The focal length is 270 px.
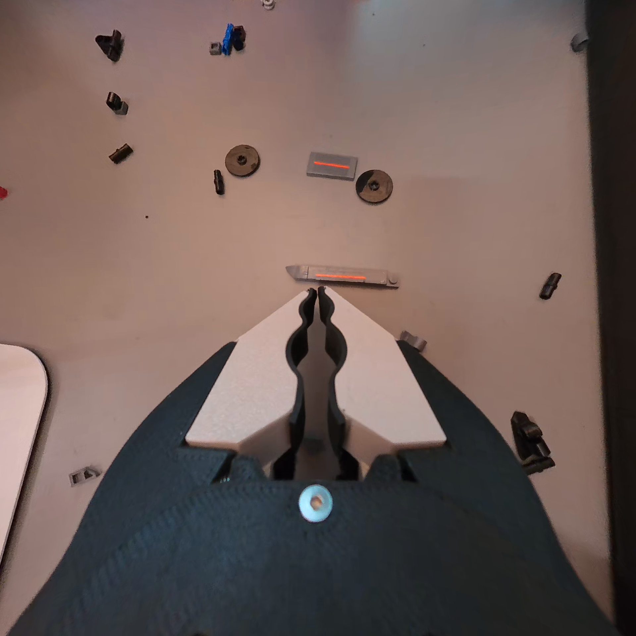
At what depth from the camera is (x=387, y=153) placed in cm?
18.0

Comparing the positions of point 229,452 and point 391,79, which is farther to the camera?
point 391,79

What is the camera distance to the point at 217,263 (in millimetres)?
176

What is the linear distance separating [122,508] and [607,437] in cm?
21.6

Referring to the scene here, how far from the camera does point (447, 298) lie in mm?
162

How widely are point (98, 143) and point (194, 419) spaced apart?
239 millimetres

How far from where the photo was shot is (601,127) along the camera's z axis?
0.547ft

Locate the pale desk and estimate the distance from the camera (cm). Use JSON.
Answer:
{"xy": [447, 120], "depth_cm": 18.1}

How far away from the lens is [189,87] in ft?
0.66

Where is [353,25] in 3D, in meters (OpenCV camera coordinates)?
(0.026, -0.218, 0.199)

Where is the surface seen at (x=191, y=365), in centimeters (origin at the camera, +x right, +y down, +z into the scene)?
(-7.8, 3.0, 16.5)

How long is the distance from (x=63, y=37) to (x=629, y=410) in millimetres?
463

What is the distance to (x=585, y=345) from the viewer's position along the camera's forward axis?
0.15 metres

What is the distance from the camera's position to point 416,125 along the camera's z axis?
182 millimetres

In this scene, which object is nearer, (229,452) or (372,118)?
(229,452)

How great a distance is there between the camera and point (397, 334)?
16.0 cm

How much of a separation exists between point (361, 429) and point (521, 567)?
3.4 centimetres

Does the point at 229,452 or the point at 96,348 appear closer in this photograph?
the point at 229,452
